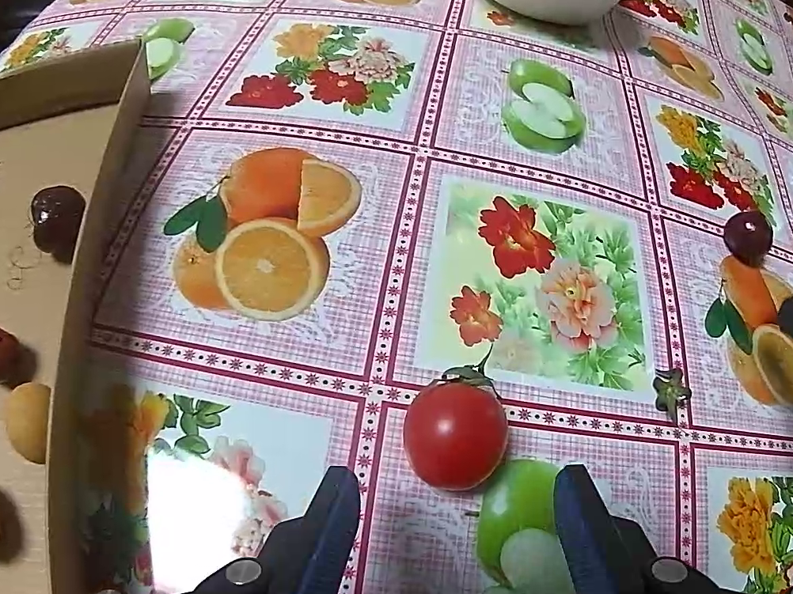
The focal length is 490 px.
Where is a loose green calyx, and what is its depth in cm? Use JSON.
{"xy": [670, 387], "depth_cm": 18.5}
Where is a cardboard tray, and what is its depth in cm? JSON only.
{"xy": [89, 276], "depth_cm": 14.1}
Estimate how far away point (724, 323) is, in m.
0.212
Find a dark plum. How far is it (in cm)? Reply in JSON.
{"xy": [58, 217], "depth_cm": 14.3}
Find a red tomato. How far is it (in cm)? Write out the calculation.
Position in the image: (454, 436)
Opposite edges: (439, 378), (472, 488)
Apparent span = √((472 − 439)² + (488 − 378)²) = 115 px
Real span ≈ 3.5 cm
Distance from the camera = focal length × real span ÷ apparent span = 490 × 3.5 ÷ 115 = 14.9 cm
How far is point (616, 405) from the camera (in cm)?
18.2
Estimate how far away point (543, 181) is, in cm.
22.4
